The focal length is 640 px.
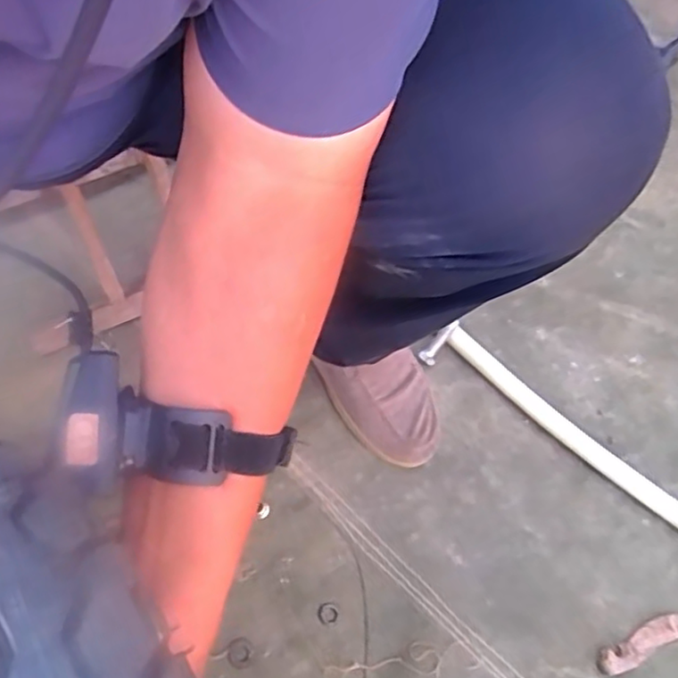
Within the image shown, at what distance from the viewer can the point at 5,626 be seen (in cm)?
13.8

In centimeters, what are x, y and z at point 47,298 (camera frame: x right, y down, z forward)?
(-33.8, -4.6, 69.7)

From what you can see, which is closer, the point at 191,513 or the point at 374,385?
the point at 191,513

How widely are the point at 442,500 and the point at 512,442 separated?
0.10 m

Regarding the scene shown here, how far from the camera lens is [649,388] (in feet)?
2.47

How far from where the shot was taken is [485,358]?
2.392ft

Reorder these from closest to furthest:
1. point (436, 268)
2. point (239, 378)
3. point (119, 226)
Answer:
point (239, 378)
point (436, 268)
point (119, 226)

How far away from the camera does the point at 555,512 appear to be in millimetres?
667

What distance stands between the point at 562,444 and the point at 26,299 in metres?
0.61

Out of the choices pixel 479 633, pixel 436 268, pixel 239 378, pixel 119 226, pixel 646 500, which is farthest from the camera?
pixel 119 226

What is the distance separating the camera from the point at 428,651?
0.58m

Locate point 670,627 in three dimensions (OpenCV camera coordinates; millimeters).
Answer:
(293, 263, 618)

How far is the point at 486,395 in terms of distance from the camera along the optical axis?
2.373 ft

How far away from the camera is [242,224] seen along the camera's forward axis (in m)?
0.29

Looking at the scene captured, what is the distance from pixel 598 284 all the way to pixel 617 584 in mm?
344

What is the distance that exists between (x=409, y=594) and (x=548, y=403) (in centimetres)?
24.9

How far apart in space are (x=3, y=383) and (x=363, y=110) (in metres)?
0.57

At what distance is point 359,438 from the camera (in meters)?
0.67

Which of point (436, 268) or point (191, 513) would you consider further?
point (436, 268)

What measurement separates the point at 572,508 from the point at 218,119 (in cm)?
55.3

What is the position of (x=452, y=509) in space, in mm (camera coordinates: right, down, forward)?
(109, 173, 656)

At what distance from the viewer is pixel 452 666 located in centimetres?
57.7
